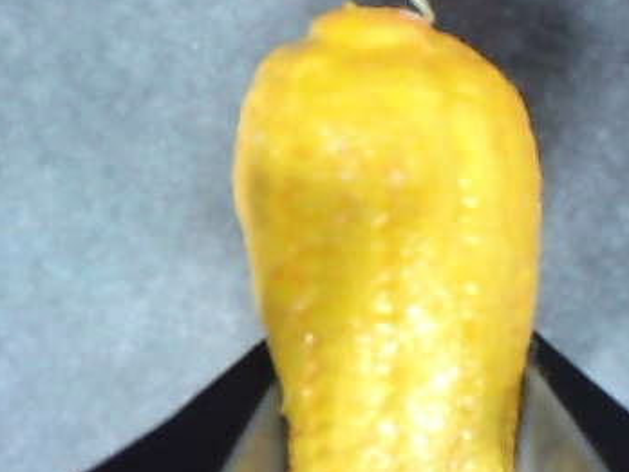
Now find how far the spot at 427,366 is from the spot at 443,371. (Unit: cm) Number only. 0.2
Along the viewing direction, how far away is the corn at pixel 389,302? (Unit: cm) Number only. 10.1
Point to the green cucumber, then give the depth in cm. No green cucumber visible.
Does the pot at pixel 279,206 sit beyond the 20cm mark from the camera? No pot visible.
